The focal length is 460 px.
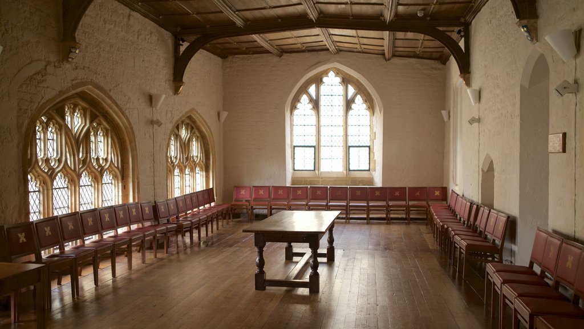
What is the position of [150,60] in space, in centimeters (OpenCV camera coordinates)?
(-271, -200, 877)

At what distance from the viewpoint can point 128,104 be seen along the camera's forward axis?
803 centimetres

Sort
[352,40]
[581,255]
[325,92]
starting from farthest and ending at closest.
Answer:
[325,92]
[352,40]
[581,255]

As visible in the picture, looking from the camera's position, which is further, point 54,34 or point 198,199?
point 198,199

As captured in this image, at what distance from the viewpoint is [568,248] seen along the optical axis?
4.00 meters

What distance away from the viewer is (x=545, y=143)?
589 centimetres

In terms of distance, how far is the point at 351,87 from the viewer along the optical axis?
13312 millimetres

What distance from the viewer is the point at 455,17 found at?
8695 millimetres

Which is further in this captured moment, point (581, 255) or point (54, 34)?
point (54, 34)

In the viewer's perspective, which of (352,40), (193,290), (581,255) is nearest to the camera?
(581,255)

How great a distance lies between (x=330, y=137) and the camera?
13.5m

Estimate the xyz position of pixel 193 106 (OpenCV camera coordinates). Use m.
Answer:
(-2.32, -1.36, 10.71)

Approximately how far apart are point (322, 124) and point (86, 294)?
904 cm

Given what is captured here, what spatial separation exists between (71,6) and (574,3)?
19.9 ft

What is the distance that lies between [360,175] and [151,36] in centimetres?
710

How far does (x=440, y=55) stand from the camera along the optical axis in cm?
1164

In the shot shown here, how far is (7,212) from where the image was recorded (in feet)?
18.1

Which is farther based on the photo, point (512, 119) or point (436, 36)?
point (436, 36)

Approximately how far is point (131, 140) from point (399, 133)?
23.2ft

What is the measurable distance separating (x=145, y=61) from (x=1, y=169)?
3.75m

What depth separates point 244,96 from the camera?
41.9 feet

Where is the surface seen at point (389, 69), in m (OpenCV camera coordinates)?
(2.62, -2.53, 12.26)

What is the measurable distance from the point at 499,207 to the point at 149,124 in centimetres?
633
